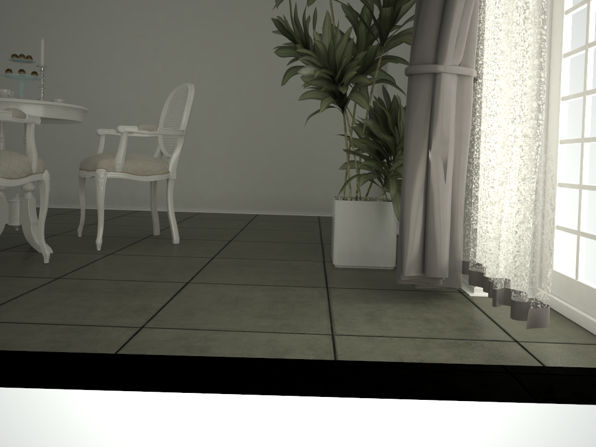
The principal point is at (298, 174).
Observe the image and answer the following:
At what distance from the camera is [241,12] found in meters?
5.19

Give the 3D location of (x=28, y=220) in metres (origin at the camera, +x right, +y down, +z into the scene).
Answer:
(-1.52, 0.26, 2.89)

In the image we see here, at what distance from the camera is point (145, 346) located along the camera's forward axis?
59.0 inches

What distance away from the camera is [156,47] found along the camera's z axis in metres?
5.23

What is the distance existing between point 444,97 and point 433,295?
0.83 meters

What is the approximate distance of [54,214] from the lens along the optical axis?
15.4ft

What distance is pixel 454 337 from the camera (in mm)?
1651

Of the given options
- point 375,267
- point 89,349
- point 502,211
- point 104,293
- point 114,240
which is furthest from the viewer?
point 114,240

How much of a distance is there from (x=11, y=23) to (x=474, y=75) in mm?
4976

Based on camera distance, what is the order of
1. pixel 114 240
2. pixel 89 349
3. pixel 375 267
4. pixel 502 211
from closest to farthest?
pixel 89 349 → pixel 502 211 → pixel 375 267 → pixel 114 240

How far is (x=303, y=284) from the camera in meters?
2.31

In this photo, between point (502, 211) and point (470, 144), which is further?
point (470, 144)

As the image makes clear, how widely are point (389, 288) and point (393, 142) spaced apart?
738 millimetres

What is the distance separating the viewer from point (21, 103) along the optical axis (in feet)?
8.67

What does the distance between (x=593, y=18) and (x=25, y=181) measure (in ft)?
8.09

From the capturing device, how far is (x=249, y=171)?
524 centimetres

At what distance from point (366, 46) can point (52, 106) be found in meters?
1.80

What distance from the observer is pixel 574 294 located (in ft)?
6.16

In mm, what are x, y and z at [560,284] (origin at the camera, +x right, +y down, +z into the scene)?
(1014, 425, 1984)

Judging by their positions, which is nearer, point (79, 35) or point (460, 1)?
point (460, 1)

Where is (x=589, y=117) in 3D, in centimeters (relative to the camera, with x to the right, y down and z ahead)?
(105, -21, 185)

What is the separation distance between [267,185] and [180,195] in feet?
2.96

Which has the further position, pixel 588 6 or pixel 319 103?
pixel 319 103
